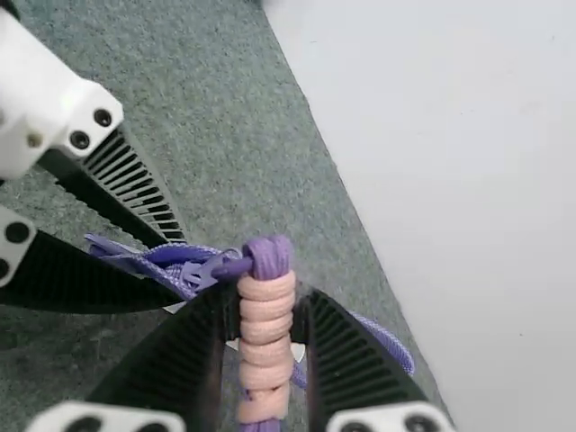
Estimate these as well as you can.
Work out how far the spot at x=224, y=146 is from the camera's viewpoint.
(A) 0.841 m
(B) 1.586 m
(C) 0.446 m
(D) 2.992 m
C
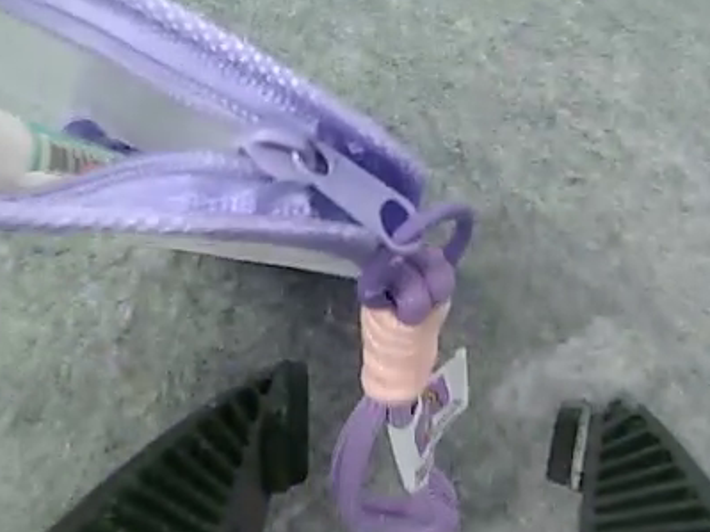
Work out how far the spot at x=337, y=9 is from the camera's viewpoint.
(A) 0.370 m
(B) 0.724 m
A
